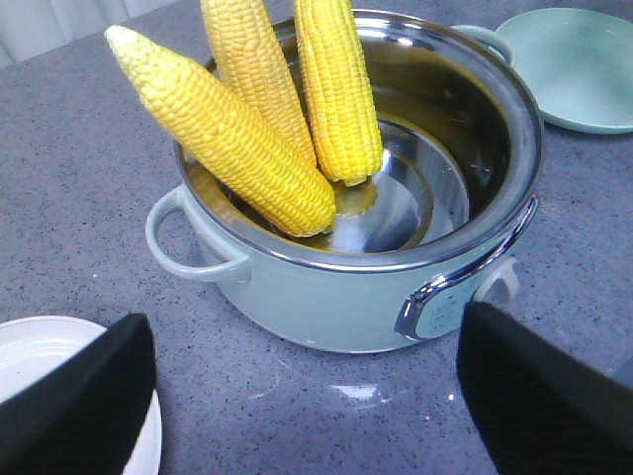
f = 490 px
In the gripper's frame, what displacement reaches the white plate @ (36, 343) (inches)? Shift 7.7 in to the left, 5.9 in down and 8.0 in forward.
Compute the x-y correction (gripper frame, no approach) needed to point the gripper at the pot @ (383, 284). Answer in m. The in-plane displacement from the gripper axis to the pot @ (383, 284) amounts to 0.044 m to the right and 0.062 m down.
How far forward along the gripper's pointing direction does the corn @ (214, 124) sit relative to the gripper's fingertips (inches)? 7.0 in.
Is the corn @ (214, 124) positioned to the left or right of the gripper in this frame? It's left for the corn @ (214, 124).
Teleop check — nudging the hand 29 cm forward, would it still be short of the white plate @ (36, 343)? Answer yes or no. no
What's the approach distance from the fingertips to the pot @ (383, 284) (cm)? Around 13.3 cm forward.
